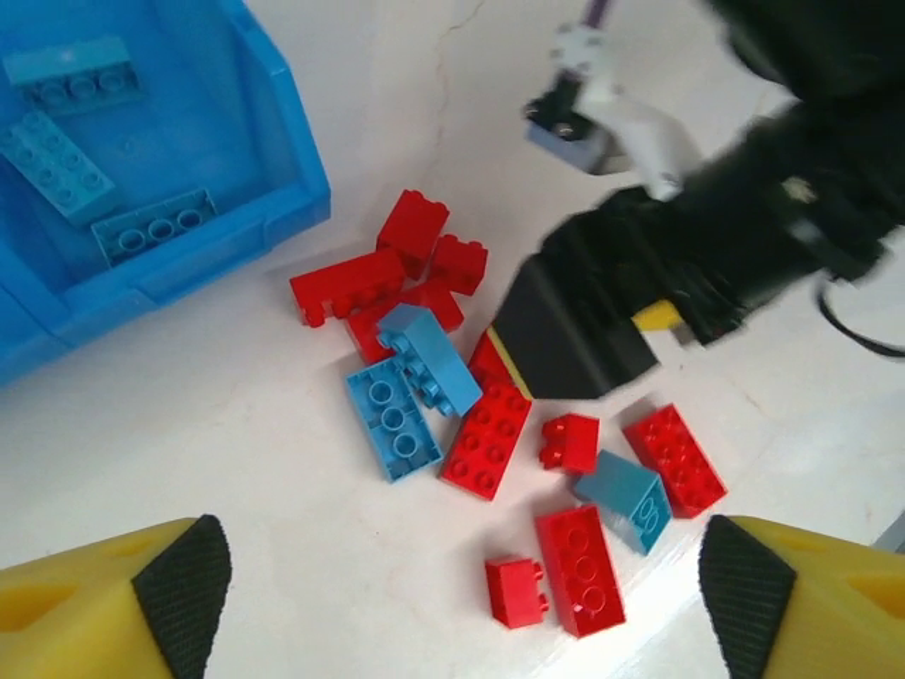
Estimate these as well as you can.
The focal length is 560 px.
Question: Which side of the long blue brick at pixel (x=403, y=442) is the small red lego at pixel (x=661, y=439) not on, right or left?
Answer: Left.

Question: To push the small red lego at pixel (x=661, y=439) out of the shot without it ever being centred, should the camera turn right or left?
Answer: Left.

